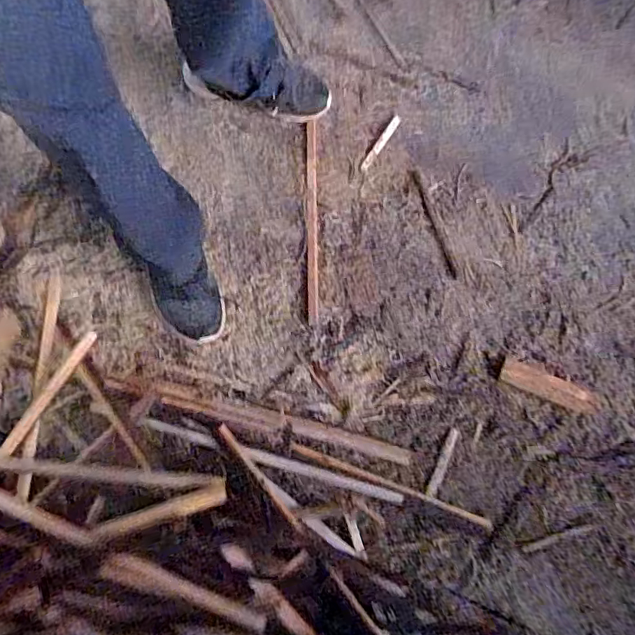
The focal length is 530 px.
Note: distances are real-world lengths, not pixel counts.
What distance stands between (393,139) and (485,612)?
0.795 meters

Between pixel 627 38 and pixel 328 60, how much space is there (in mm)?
616

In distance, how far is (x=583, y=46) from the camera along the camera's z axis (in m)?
1.079

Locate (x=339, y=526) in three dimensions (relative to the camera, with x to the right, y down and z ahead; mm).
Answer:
(33, 309, 776)

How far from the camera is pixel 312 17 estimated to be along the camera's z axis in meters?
1.050

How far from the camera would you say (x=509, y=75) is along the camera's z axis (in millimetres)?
1039

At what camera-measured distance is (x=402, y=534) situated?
2.598 feet

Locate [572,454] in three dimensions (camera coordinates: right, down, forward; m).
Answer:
(0.404, 0.218, 0.833)

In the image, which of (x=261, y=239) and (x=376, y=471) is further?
(x=261, y=239)

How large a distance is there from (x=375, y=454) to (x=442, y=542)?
163 mm

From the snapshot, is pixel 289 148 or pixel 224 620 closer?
pixel 224 620

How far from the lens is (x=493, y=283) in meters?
0.916

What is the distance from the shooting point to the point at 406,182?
0.955 meters

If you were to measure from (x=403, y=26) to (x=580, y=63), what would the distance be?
0.369m

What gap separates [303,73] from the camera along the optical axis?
3.210ft

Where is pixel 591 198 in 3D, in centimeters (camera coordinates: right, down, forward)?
(49.7, -21.5, 95.5)

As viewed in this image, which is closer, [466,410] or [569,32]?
[466,410]

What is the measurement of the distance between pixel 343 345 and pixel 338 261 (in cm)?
14.9

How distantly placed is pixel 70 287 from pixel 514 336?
741mm

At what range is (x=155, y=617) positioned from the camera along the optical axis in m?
0.625

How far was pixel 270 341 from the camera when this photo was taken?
865mm

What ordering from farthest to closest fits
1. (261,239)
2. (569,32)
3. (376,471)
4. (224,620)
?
(569,32), (261,239), (376,471), (224,620)

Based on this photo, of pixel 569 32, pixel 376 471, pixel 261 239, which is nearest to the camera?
pixel 376 471
